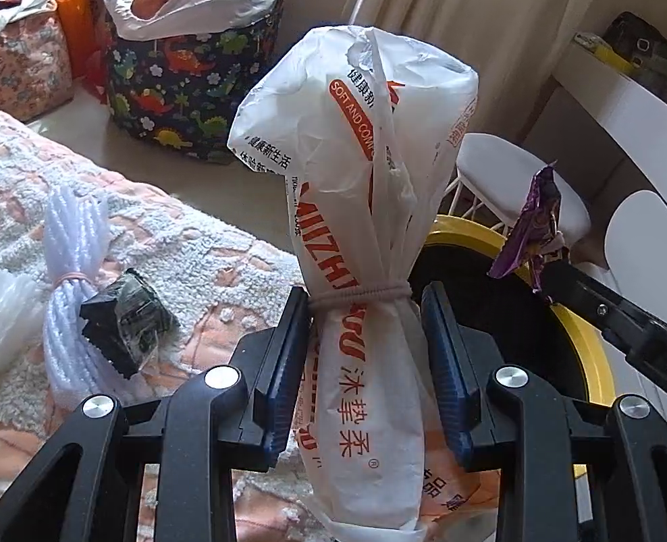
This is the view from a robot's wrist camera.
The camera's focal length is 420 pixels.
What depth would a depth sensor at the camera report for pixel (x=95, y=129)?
111.4 cm
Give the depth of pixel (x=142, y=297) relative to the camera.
23.4 cm
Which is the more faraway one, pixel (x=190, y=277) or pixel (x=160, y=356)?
Pixel (x=190, y=277)
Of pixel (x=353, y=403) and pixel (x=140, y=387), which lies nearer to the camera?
Pixel (x=353, y=403)
